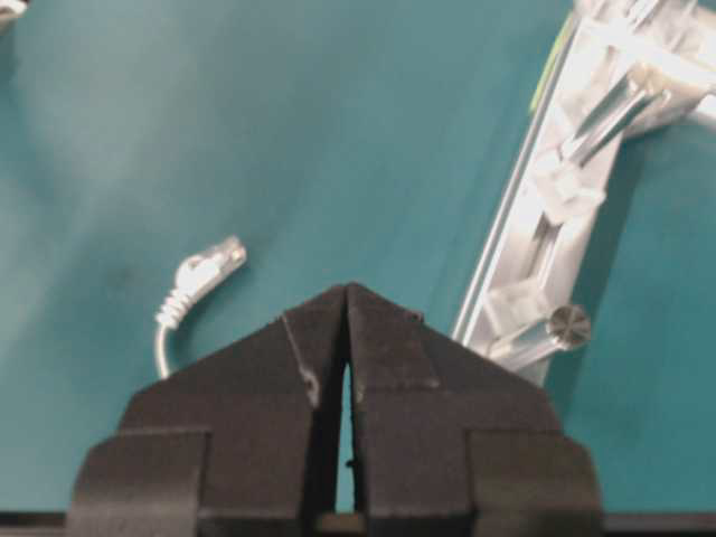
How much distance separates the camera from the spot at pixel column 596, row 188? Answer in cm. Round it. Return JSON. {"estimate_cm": 26}
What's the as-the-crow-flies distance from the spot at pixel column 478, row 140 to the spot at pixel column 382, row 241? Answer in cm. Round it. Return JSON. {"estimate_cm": 6}
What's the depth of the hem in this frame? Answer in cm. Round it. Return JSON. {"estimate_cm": null}
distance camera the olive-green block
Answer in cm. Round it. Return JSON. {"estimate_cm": null}
